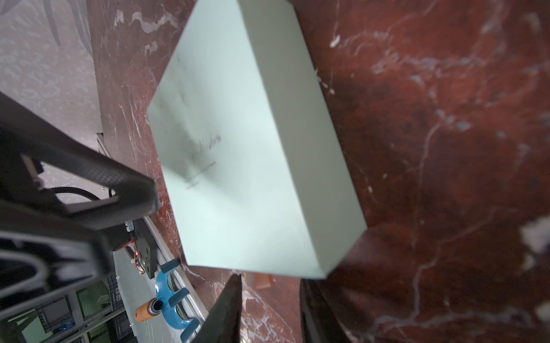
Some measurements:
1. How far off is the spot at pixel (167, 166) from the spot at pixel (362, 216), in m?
about 0.102 m
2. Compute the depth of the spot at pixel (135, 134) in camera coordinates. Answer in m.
about 0.270 m
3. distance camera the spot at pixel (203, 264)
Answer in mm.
about 97 mm
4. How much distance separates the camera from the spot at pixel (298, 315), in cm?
about 10.8 cm
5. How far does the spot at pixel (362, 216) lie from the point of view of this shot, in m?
about 0.075 m
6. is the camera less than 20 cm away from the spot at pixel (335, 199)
yes
